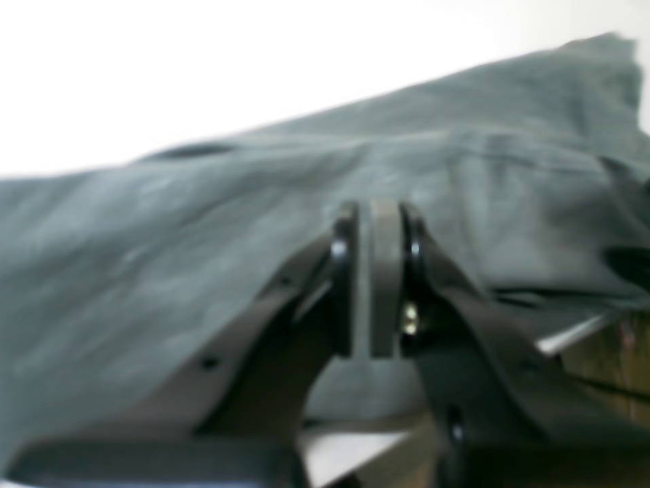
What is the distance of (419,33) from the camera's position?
0.795 feet

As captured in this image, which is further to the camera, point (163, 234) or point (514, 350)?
point (163, 234)

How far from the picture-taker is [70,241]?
0.174 m

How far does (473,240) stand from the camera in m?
0.201

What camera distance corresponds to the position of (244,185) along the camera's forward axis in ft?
0.626

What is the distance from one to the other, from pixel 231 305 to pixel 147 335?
3.8 cm

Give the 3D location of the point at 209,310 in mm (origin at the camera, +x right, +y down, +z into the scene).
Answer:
(-54, 32, 182)

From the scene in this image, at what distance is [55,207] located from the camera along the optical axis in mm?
176

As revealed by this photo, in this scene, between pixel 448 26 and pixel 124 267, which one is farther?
pixel 448 26

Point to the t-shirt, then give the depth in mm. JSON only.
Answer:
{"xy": [133, 272], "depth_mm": 180}

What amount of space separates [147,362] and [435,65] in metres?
0.241

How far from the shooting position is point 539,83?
251 millimetres

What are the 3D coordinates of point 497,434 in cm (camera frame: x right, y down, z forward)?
(2.8, 3.1, 5.6)

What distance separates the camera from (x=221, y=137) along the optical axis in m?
0.207

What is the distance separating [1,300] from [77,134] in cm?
8.3

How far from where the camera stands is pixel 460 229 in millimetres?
201

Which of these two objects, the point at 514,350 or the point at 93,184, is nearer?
the point at 514,350

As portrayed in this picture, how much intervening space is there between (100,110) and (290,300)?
0.577 feet
